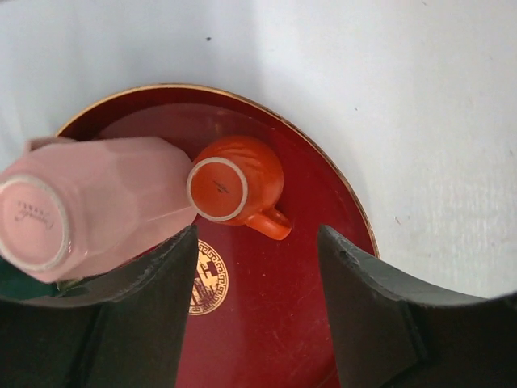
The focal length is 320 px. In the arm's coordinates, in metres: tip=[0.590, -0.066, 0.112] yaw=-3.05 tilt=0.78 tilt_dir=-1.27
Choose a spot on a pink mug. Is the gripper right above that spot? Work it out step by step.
Pink mug: at (89, 206)
Where the gripper would land: (281, 208)
Error right in the picture ≈ -0.077 m
Error up in the picture ≈ 0.014 m
Picture right, in the arm's axes = (cos(yaw), sin(yaw)) = (cos(-3.05), sin(-3.05)) = (-0.996, -0.091)
Picture up, in the arm's axes = (-sin(yaw), cos(yaw)) = (0.091, -0.996)
Move = error right * picture right + error up * picture up = -0.077 * (-0.996, -0.091) + 0.014 * (0.091, -0.996) = (0.078, -0.007) m
Goal = tip + move = (0.590, -0.066) + (0.078, -0.007) = (0.668, -0.073) m
Length of the move = sqrt(0.078^2 + (-0.007)^2) = 0.078 m
Lined up (within 0.02 m)? 0.078 >= 0.02, so no
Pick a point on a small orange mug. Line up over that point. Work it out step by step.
Small orange mug: at (236, 187)
Where the gripper would land: (281, 208)
Error right in the picture ≈ -0.020 m
Error up in the picture ≈ 0.019 m
Picture right, in the arm's axes = (cos(yaw), sin(yaw)) = (cos(-3.05), sin(-3.05)) = (-0.996, -0.091)
Picture up, in the arm's axes = (-sin(yaw), cos(yaw)) = (0.091, -0.996)
Move = error right * picture right + error up * picture up = -0.020 * (-0.996, -0.091) + 0.019 * (0.091, -0.996) = (0.022, -0.017) m
Goal = tip + move = (0.590, -0.066) + (0.022, -0.017) = (0.612, -0.083) m
Length of the move = sqrt(0.022^2 + (-0.017)^2) = 0.028 m
Lined up to begin with (within 0.02 m)? 0.028 >= 0.02, so no
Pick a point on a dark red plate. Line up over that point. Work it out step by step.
Dark red plate: at (275, 322)
Where the gripper would land: (281, 208)
Error right in the picture ≈ -0.007 m
Error up in the picture ≈ -0.097 m
Picture right, in the arm's axes = (cos(yaw), sin(yaw)) = (cos(-3.05), sin(-3.05)) = (-0.996, -0.091)
Picture up, in the arm's axes = (-sin(yaw), cos(yaw)) = (0.091, -0.996)
Move = error right * picture right + error up * picture up = -0.007 * (-0.996, -0.091) + (-0.097) * (0.091, -0.996) = (-0.002, 0.097) m
Goal = tip + move = (0.590, -0.066) + (-0.002, 0.097) = (0.588, 0.031) m
Length of the move = sqrt((-0.002)^2 + 0.097^2) = 0.097 m
Lined up to begin with (within 0.02 m)? 0.097 >= 0.02, so no
